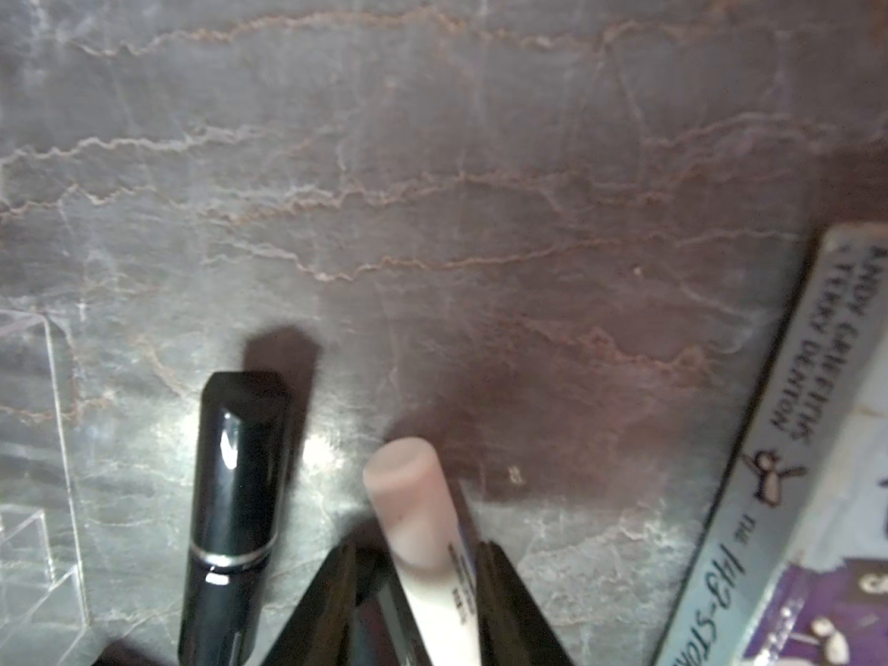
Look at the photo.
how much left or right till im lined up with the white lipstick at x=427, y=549 The arm's lateral step to align the jaws with the white lipstick at x=427, y=549 is 0.4 centimetres right.
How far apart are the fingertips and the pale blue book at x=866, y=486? The pale blue book at x=866, y=486 is located 9.7 centimetres from the end effector's fingertips.
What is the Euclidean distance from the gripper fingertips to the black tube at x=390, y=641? The black tube at x=390, y=641 lies roughly 2.5 centimetres from the fingertips.
